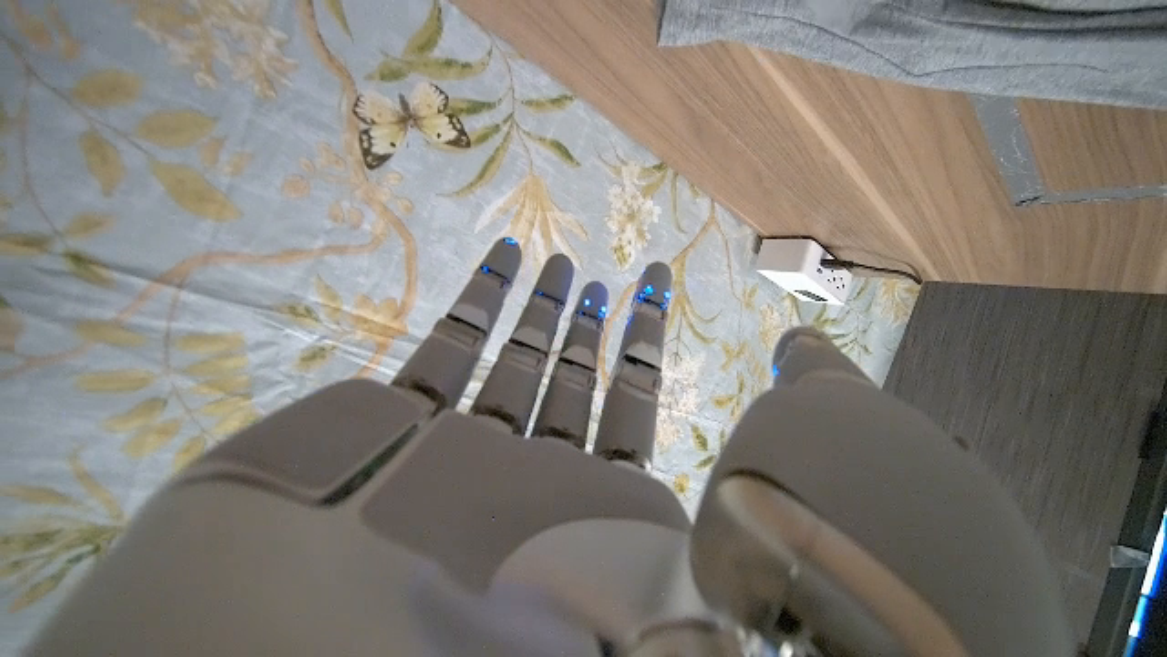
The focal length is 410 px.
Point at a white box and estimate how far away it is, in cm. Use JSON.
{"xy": [801, 274], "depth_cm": 53.5}
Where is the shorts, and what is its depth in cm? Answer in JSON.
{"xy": [914, 37], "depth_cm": 20.9}
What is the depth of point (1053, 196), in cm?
31.2
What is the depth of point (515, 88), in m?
0.354
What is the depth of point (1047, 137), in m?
0.262
